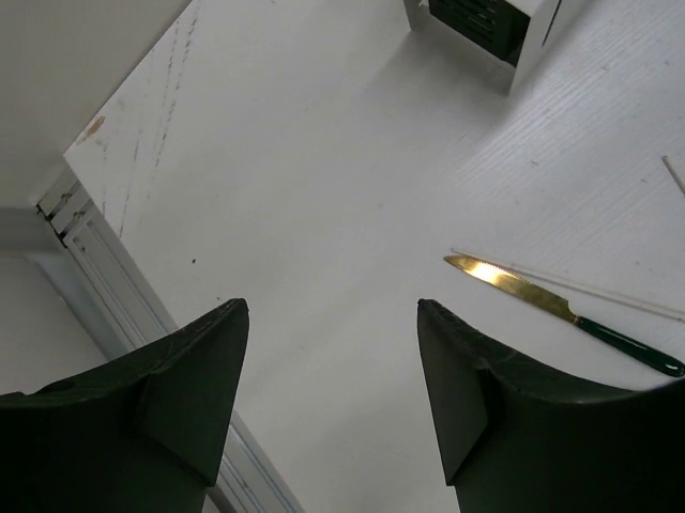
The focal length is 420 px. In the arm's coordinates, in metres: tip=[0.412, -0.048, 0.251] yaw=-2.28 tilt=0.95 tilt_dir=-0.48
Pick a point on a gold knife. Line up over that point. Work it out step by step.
Gold knife: pixel (482, 269)
Where the gripper would land: (420, 287)
Offset right in the image ≈ 0.053 m
Offset up in the image ≈ 0.015 m
Image right, in the arm's axes = (cos(yaw), sin(yaw)) = (cos(-2.28), sin(-2.28)) = (-0.651, -0.759)
Image up, in the arm's axes = (-sin(yaw), cos(yaw)) = (0.759, -0.651)
Move = offset right * image right + offset up * image up = 0.053 * (-0.651, -0.759) + 0.015 * (0.759, -0.651) = (-0.023, -0.050) m
Goal = tip + move = (0.412, -0.048) + (-0.023, -0.050) = (0.389, -0.098) m
Distance to move = sqrt((-0.023)^2 + (-0.050)^2) = 0.055 m
Lined up to begin with (within 0.02 m)? 0.055 >= 0.02, so no
